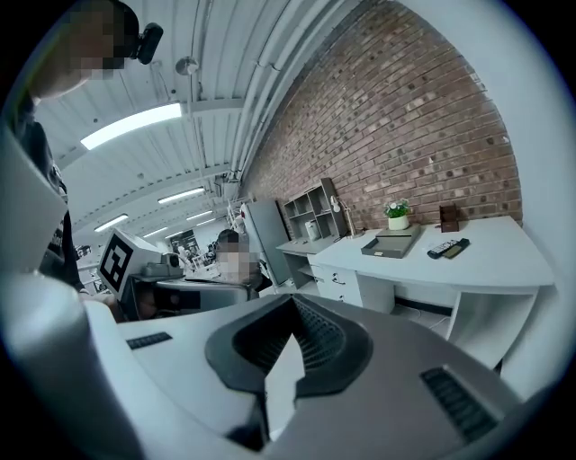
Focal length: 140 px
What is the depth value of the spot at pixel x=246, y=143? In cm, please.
approx. 207.5 cm
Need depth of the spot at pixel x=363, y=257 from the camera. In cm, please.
approx. 70.1 cm
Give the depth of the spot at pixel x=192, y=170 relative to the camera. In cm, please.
approx. 271.4 cm
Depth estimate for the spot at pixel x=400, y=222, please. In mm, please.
approx. 697 mm
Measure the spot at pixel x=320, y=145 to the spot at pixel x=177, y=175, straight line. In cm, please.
approx. 336.8 cm
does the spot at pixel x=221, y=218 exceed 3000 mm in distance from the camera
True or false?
true
